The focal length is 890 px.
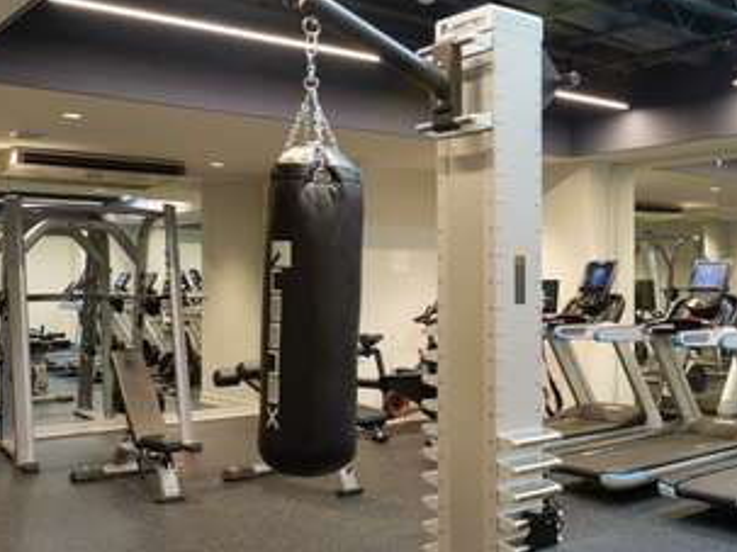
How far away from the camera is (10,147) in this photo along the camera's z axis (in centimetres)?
907

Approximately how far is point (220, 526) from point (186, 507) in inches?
22.4

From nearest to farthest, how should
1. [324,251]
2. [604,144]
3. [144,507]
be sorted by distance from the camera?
1. [324,251]
2. [144,507]
3. [604,144]

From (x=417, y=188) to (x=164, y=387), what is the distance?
3708 mm

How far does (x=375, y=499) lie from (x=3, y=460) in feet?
10.7

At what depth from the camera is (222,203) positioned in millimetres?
10952

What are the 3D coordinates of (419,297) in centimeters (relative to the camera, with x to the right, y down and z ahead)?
(61, 25, 1042)

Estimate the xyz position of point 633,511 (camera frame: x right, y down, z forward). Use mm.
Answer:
(1609, 1439, 5278)

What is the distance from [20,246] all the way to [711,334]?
16.6 ft

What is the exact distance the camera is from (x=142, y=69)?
667 centimetres

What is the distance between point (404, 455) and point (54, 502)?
250 cm

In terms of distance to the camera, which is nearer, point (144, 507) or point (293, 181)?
point (293, 181)

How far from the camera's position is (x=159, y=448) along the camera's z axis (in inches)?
236

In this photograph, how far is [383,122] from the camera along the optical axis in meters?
7.73

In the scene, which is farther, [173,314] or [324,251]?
[173,314]

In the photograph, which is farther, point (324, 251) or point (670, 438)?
point (670, 438)

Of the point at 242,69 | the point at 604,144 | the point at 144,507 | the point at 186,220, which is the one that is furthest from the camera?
the point at 186,220

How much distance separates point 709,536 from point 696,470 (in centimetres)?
74

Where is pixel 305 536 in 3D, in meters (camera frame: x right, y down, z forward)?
(-0.32, 1.42, 5.07)

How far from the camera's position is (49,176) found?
10.1 metres

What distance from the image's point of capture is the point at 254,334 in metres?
10.9

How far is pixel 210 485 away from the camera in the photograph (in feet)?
21.2

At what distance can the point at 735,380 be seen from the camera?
713 cm
